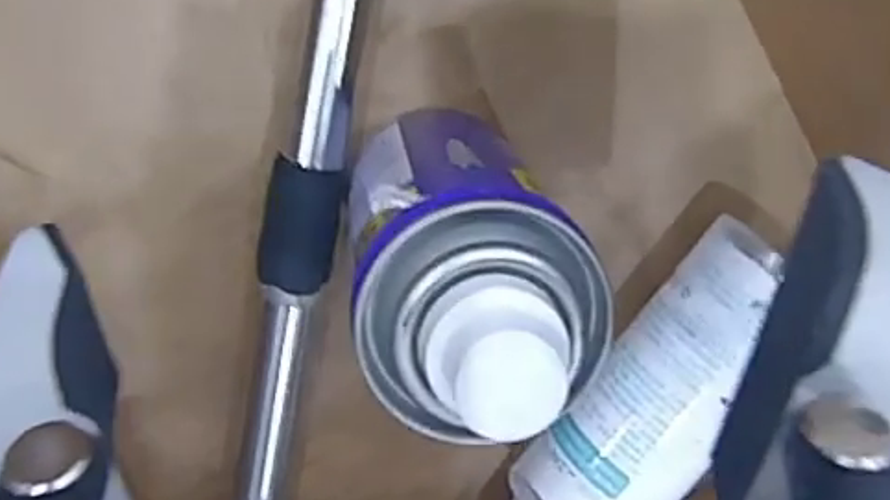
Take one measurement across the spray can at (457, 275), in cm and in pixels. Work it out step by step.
True size ≈ 4.3 cm
Edge pixels: (353, 279), (602, 271)
Size in the image = √((602 − 353)² + (279 − 271)²) = 249 px
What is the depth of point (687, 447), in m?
0.227
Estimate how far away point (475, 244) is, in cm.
14.6
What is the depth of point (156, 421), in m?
0.245
